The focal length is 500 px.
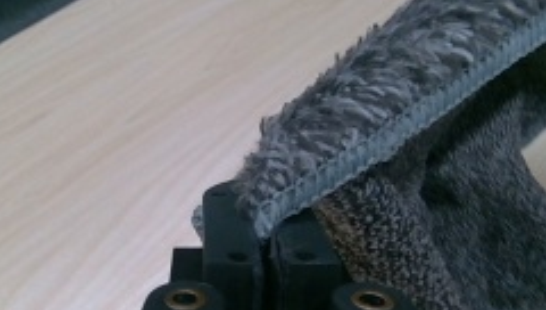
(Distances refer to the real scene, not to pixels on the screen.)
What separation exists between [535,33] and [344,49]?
28.3cm

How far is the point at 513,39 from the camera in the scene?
101mm

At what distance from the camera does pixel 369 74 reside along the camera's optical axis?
0.356 feet

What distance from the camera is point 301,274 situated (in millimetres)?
78

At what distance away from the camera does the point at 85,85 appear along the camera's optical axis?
0.371 meters

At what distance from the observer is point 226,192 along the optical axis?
0.113 meters

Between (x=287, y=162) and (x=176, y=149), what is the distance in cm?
22.9

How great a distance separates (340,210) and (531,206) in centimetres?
13.4

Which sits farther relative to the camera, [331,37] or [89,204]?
[331,37]

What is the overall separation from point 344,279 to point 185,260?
2.9 centimetres

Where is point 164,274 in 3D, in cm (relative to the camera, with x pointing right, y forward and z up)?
(-6.0, 26.2, -6.6)

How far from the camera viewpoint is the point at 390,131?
0.100 metres

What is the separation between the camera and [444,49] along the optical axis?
0.337ft

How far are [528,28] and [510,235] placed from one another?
14.3cm

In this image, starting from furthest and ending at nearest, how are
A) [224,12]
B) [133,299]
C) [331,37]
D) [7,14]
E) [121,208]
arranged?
1. [7,14]
2. [224,12]
3. [331,37]
4. [121,208]
5. [133,299]

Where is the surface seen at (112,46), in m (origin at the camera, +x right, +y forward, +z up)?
(-0.132, 0.401, 0.089)

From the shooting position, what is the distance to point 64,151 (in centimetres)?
32.7

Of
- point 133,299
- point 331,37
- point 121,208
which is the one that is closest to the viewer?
point 133,299

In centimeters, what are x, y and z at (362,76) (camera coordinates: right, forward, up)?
(1.8, 10.9, 1.6)

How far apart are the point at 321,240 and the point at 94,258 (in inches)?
8.62

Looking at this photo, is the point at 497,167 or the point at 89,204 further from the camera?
the point at 89,204

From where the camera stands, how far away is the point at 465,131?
7.84 inches

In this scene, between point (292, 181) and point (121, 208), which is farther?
point (121, 208)
